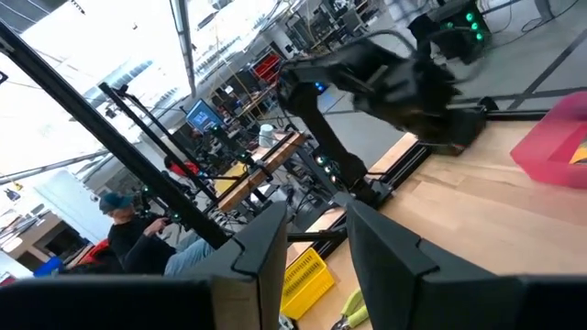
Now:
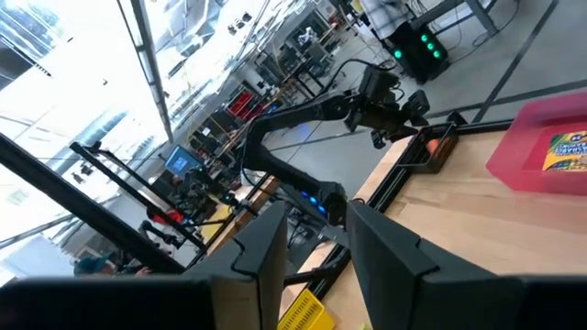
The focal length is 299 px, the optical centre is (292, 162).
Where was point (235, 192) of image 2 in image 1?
[251, 152]
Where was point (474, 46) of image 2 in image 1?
[523, 31]
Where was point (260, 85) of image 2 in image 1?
[289, 49]
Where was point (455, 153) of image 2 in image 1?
[480, 138]
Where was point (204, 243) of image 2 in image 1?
[217, 196]
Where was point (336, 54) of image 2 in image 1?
[371, 25]
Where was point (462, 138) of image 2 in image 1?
[490, 124]
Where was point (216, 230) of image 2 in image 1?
[229, 186]
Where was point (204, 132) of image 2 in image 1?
[227, 90]
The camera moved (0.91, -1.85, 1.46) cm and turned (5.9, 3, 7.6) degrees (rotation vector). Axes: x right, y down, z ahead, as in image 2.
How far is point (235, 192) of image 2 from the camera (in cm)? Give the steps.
Match in image 1: (251, 152)
Lens distortion: small
Corrected for the turn = (251, 152) rotated by (-5.9, -3, -7.6) degrees = (236, 189)
Shift in y = 189 - 192 = -3 px, too small to triangulate
Depth by eye: about 236.1 cm
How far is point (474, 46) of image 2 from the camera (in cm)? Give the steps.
Match in image 1: (523, 31)
Lens distortion: small
Corrected for the turn = (523, 31) rotated by (-5.9, -3, -7.6) degrees = (474, 44)
Shift in y = 44 - 46 = -2 px, too small to triangulate
Depth by eye: about 320.5 cm
